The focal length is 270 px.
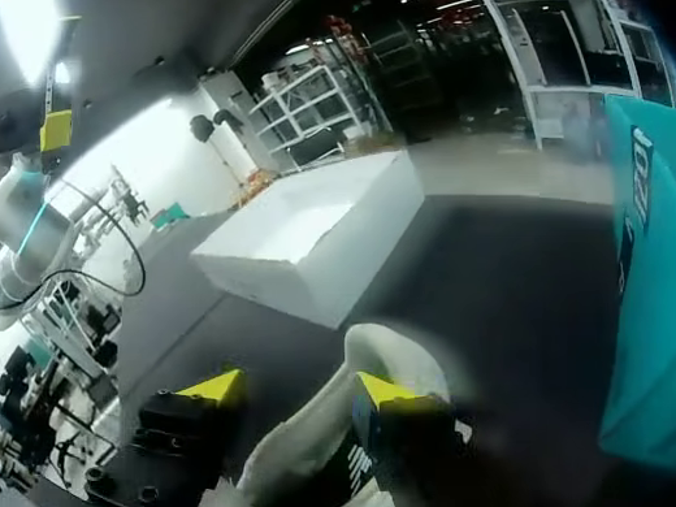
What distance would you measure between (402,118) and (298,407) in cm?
384.7

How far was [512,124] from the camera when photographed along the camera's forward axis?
2576mm

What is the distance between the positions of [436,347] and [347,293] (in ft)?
0.417

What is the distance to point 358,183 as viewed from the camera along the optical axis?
518 mm

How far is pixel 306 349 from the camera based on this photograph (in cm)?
30.9

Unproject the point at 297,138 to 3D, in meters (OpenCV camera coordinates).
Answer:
(-0.651, -1.976, 4.374)

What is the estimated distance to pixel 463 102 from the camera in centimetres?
329.3

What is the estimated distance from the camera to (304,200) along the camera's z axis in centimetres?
64.6

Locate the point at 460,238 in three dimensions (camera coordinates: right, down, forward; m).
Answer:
(0.163, -0.022, 0.338)

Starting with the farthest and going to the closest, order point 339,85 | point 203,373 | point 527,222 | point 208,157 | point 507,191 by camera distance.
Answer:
point 208,157
point 339,85
point 507,191
point 203,373
point 527,222

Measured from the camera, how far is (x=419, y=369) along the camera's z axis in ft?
0.384

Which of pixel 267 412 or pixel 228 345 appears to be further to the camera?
pixel 228 345

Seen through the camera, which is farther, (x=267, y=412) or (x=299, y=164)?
(x=299, y=164)

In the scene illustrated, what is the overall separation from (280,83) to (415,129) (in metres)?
2.145

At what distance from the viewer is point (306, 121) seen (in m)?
4.036

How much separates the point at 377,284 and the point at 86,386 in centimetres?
211.2

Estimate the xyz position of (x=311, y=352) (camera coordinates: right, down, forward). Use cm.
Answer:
(-2.9, 11.4, 29.9)

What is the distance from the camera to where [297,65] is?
3.696 m

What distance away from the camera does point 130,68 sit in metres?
2.687

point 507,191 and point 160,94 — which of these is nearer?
point 507,191

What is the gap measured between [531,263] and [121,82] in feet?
17.586

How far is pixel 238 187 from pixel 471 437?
4.984 meters

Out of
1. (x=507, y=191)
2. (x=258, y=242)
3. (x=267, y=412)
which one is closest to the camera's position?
(x=267, y=412)
